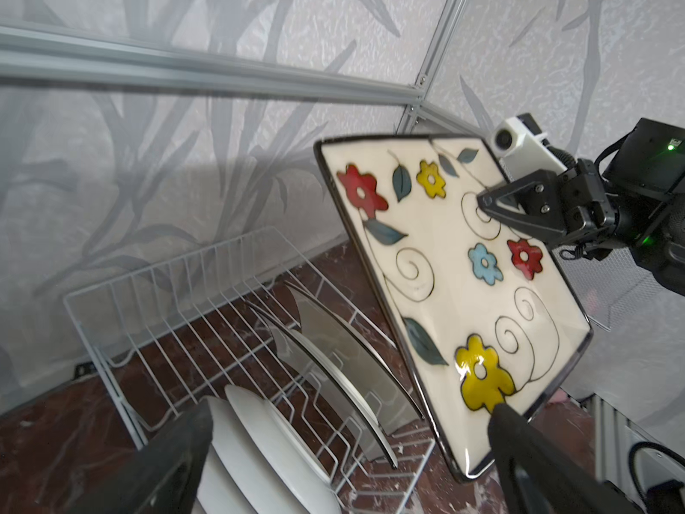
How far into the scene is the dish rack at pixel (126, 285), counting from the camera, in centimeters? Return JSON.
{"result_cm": 44.2}

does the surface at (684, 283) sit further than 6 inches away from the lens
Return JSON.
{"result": true}

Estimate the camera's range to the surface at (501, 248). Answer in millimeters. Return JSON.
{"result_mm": 256}

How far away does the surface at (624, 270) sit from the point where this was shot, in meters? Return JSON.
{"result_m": 0.580}

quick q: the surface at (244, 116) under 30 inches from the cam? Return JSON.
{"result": true}

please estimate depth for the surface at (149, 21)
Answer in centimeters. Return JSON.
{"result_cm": 29.4}

